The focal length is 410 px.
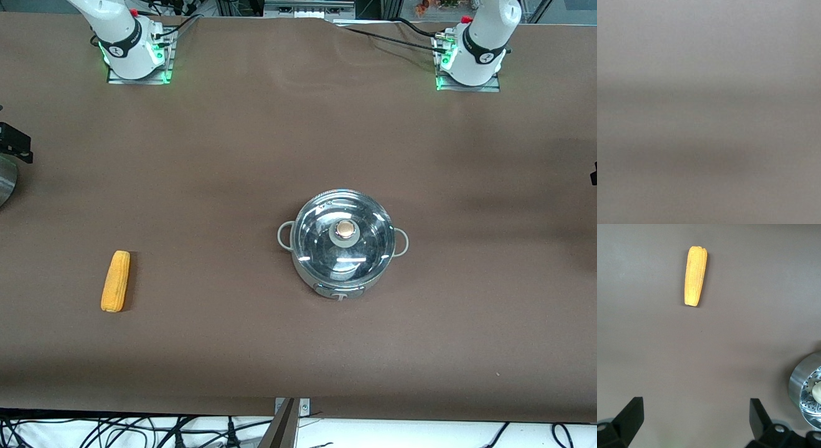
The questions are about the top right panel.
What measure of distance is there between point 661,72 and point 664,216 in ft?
0.705

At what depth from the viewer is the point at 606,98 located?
557 millimetres

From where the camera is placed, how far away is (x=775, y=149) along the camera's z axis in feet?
1.910

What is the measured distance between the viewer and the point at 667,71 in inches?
21.66

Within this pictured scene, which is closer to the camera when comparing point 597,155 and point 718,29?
point 718,29

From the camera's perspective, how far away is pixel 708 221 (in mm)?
606

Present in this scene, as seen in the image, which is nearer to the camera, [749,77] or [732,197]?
[749,77]

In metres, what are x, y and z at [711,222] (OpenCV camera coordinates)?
(0.002, 0.164, 0.607)

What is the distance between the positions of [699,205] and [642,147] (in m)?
0.122

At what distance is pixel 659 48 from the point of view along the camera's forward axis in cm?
54.2

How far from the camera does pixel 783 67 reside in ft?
1.817

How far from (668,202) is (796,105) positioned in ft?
0.763

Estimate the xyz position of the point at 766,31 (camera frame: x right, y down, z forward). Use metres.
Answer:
(0.076, -0.108, 0.542)

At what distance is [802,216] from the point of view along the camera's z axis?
60.9 centimetres

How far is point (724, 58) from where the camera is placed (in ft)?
1.799

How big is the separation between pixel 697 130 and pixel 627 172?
0.119m

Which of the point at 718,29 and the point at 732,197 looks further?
the point at 732,197

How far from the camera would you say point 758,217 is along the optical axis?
1.992ft

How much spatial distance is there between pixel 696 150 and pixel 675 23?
0.181 meters

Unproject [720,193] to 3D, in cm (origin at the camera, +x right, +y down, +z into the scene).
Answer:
(1.6, 11.8, 59.6)

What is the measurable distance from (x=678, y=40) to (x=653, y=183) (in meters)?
0.211
